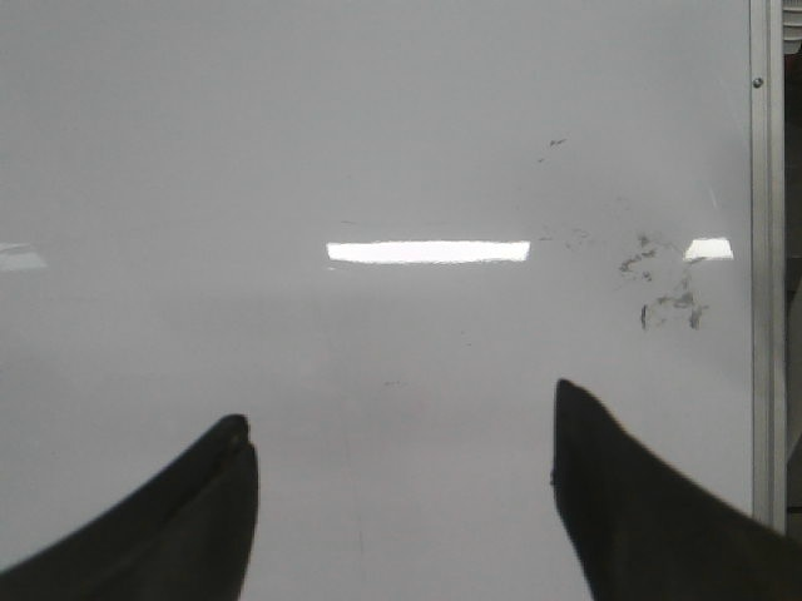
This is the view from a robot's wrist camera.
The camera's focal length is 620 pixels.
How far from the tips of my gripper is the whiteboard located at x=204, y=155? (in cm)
30.5 centimetres
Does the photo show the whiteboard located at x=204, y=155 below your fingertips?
no
